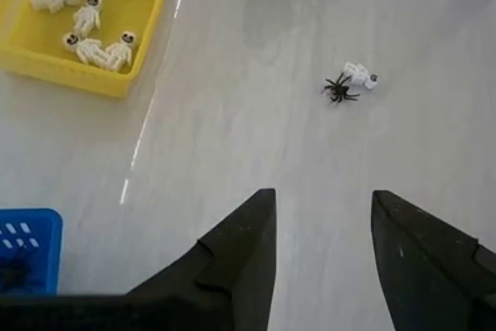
The answer for where the black spider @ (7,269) is vertically in the image relative to the white skeleton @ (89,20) is down.
Best lateral move for the gripper to line up with the white skeleton: left.
In this photo, the way the white skeleton must go, left or right, to reach the black spider is left.
